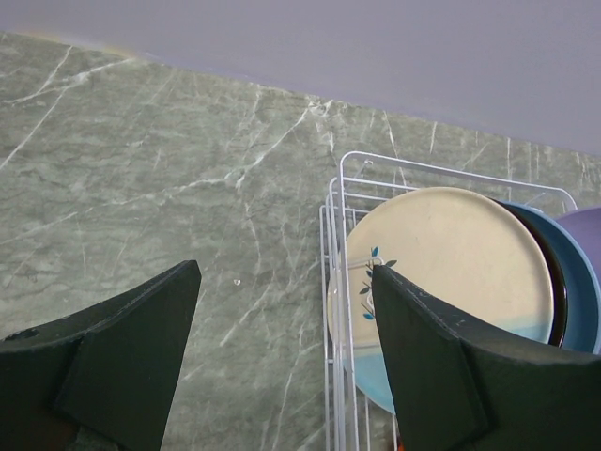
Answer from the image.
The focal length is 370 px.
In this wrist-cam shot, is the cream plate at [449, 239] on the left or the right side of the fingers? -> right
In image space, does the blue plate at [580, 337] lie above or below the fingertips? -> below
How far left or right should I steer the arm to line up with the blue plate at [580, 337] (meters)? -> right by 0.215 meters
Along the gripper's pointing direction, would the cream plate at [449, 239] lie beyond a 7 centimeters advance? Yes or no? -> yes
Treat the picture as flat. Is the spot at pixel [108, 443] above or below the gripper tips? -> below
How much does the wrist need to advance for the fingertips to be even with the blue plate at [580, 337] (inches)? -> about 1.2 inches
